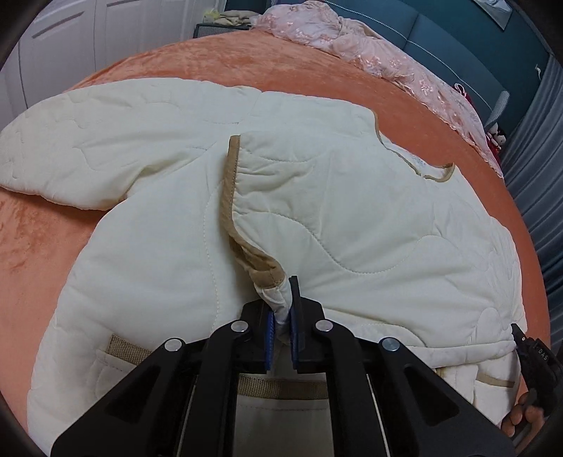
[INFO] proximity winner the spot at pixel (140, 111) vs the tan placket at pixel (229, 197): The tan placket at pixel (229, 197)
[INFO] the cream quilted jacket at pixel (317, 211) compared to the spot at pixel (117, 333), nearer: The spot at pixel (117, 333)
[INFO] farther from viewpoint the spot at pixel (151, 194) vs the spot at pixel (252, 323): The spot at pixel (151, 194)
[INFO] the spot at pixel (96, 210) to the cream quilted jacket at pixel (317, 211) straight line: 15.0 cm
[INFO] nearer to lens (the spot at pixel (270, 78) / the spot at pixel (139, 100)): The spot at pixel (139, 100)
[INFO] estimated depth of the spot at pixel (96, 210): 10.9 cm
